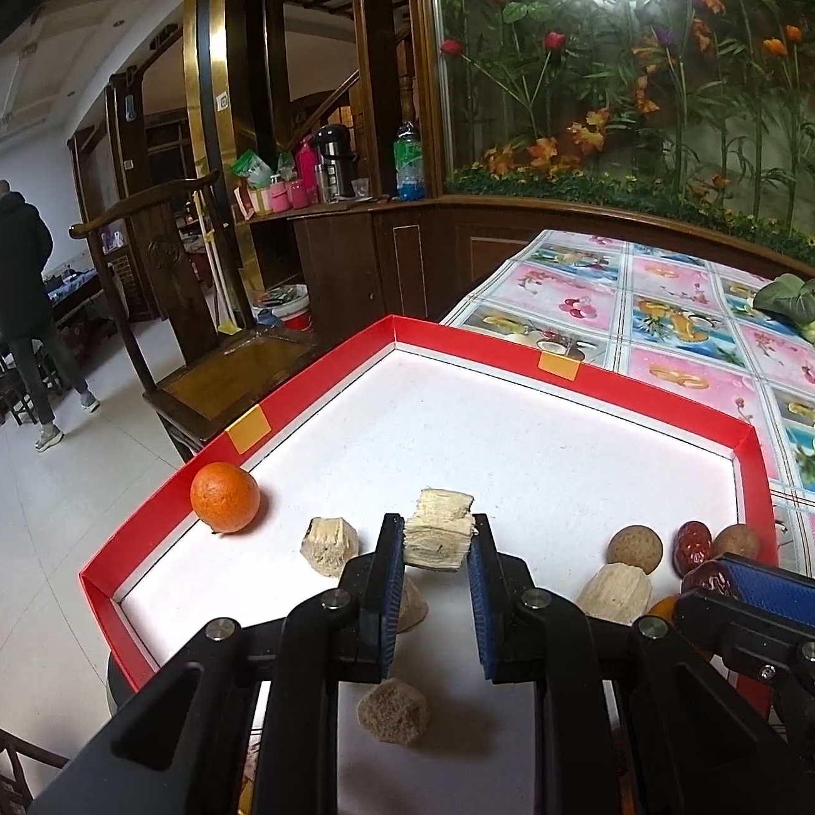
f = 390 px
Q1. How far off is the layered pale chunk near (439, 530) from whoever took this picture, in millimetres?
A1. 105 millimetres

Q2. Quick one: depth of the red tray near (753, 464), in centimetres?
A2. 15.9 centimetres

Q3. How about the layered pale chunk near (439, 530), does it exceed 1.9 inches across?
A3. no

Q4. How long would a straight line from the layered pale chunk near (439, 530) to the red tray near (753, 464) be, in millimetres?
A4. 182 millimetres

